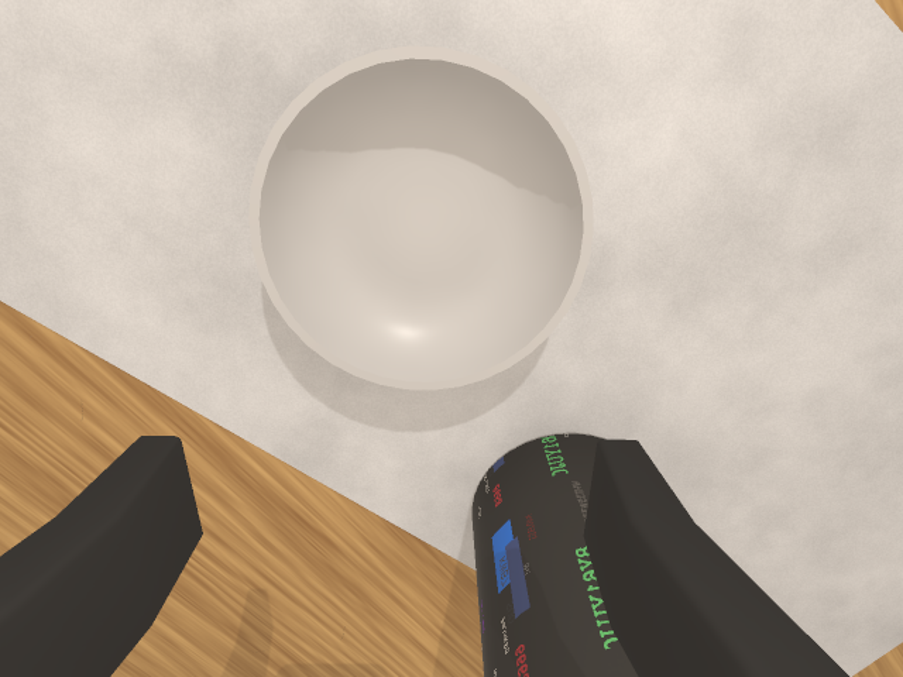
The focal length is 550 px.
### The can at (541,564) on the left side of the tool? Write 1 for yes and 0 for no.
0

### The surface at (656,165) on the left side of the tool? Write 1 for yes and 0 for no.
0

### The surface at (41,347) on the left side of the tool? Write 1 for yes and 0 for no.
1

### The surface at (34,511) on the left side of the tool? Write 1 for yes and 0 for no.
1

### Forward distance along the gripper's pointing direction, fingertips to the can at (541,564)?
3.7cm.

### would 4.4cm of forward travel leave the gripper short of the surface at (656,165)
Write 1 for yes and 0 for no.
1

